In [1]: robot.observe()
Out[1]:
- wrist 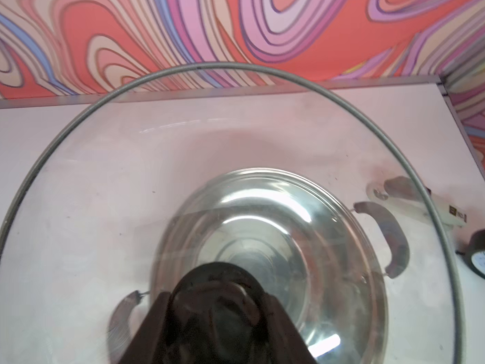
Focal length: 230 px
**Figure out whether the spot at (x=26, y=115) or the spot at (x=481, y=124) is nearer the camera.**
In the comparison between the spot at (x=481, y=124) and the spot at (x=26, y=115), the closer to the camera is the spot at (x=26, y=115).

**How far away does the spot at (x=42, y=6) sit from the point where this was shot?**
Measured from the camera, the spot at (x=42, y=6) is 29.2 cm away.

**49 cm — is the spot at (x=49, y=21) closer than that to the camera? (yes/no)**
Yes

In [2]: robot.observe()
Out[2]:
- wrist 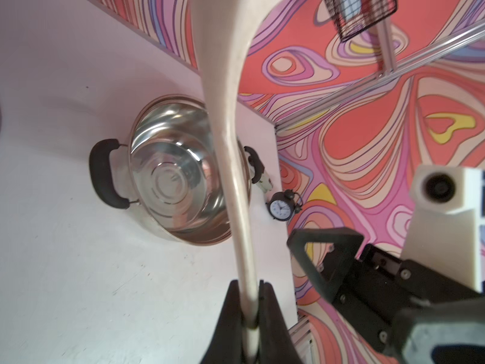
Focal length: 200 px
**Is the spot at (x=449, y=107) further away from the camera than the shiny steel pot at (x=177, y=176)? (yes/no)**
Yes

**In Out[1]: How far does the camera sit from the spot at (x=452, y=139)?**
Measured from the camera, the spot at (x=452, y=139) is 54.4 cm away.

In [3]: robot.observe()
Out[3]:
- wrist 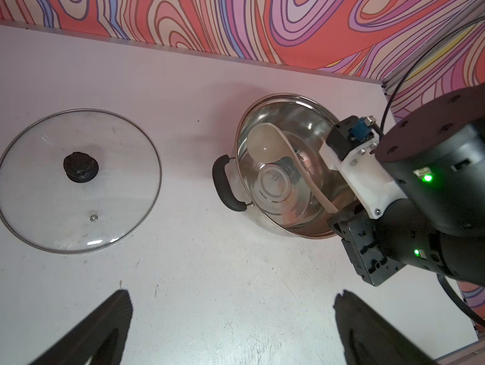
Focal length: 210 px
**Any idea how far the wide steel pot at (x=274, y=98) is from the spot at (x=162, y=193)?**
distance from the wide steel pot at (x=274, y=98) to the spot at (x=162, y=193) is roughly 26.9 cm

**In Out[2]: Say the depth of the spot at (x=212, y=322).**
The depth of the spot at (x=212, y=322) is 45.5 cm.

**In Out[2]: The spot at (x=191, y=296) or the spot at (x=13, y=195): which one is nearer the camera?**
For the spot at (x=191, y=296) versus the spot at (x=13, y=195), closer to the camera is the spot at (x=13, y=195).

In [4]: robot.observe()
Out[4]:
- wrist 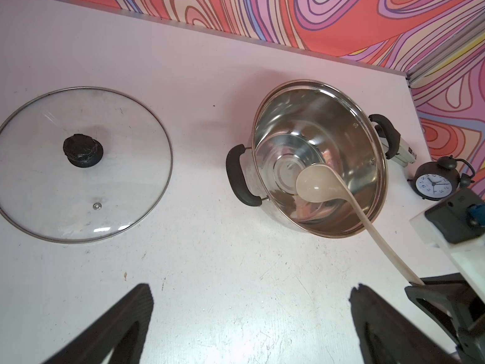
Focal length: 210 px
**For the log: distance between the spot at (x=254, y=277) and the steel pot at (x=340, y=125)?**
Taking depth into account, the spot at (x=254, y=277) and the steel pot at (x=340, y=125) are 31.8 cm apart.

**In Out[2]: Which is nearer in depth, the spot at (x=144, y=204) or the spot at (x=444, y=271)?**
In the depth comparison of the spot at (x=144, y=204) and the spot at (x=444, y=271), the closer one is the spot at (x=444, y=271).

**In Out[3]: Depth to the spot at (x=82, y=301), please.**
Judging by eye, the spot at (x=82, y=301) is 31.2 cm from the camera.

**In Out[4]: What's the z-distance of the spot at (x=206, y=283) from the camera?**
The spot at (x=206, y=283) has a depth from the camera of 35.2 cm.

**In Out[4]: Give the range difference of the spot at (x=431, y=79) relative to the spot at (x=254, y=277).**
Measured from the camera, the spot at (x=431, y=79) sits behind the spot at (x=254, y=277) by 28.9 cm.

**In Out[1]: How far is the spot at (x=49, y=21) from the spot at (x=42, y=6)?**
In the real scene, the spot at (x=49, y=21) and the spot at (x=42, y=6) are separated by 2.0 cm, point to point.

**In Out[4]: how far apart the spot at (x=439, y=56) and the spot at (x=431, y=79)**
Taking depth into account, the spot at (x=439, y=56) and the spot at (x=431, y=79) are 6.3 cm apart.

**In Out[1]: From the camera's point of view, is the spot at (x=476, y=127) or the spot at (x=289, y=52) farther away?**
Of the spot at (x=289, y=52) and the spot at (x=476, y=127), the more distant from the viewpoint is the spot at (x=476, y=127).

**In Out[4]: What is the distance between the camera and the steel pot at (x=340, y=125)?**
The camera sees the steel pot at (x=340, y=125) at a depth of 40.5 cm.

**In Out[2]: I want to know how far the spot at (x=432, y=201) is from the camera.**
Relative to the camera, the spot at (x=432, y=201) sits at a depth of 15.5 cm.

